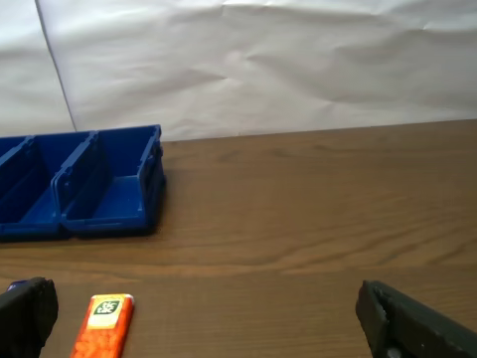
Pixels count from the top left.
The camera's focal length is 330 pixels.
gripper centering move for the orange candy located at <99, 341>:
left: 8.9cm, down: 15.7cm
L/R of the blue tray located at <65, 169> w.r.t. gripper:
left
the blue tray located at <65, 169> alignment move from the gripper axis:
left: 17.2cm, down: 9.0cm
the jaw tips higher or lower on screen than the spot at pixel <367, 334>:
higher
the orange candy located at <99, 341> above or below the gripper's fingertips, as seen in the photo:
below
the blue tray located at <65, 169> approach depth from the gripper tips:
25.9cm
